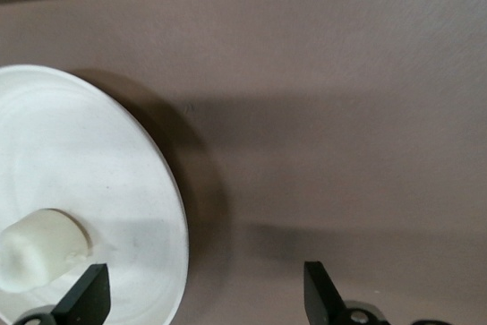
Reading the photo right to left like a line of Arabic text, do you come to the plate at column 47, row 153 before or after the photo's centre? Answer: after
Would the bun appear on the right or left if this photo were shown unmirrored? Answer: left
Does the left side of the frame lie nearer to the plate at column 47, row 153 than the right side does? Answer: yes
Is the horizontal gap from the bun to the left edge bigger than half the image width? Answer: no
